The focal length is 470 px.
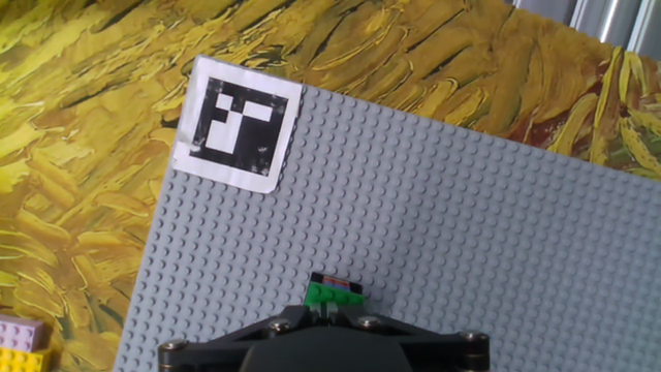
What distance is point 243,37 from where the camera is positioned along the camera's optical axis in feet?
0.940

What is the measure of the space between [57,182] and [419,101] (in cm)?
22.9

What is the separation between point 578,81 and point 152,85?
0.263 meters

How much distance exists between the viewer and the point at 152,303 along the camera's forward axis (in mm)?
290

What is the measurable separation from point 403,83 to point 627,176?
0.150m

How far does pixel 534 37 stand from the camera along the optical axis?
0.289 m

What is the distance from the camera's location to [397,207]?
29.0 cm

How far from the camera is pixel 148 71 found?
0.287 meters

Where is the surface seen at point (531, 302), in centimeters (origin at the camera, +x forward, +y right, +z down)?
(29.2, 12.3, 7.5)

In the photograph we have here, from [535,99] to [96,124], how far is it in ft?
0.888

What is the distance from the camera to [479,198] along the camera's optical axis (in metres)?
0.290

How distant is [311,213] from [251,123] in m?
0.066

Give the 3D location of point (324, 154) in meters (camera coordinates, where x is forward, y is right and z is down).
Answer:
(0.289, -0.005, -0.017)

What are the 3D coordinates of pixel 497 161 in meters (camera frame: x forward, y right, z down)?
(0.289, 0.101, -0.012)

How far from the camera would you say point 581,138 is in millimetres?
291

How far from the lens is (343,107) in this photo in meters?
0.288

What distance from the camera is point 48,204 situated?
0.289 m

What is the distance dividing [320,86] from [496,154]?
0.381 ft
